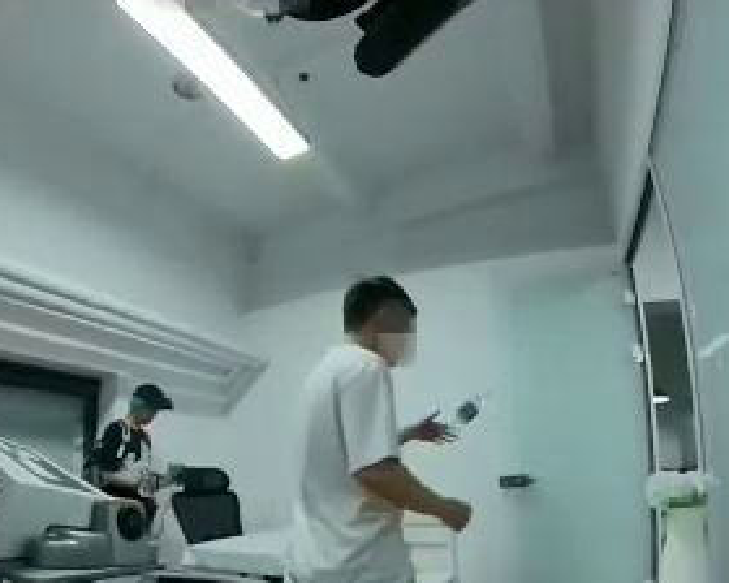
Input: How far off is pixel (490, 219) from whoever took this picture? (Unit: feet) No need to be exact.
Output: Pixel (490, 219) appears at a camera distance of 9 feet.
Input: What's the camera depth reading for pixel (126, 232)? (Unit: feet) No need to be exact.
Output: The camera sees pixel (126, 232) at a depth of 9 feet.
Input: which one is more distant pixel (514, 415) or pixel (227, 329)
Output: In this photo, of pixel (514, 415) and pixel (227, 329), the more distant one is pixel (227, 329).
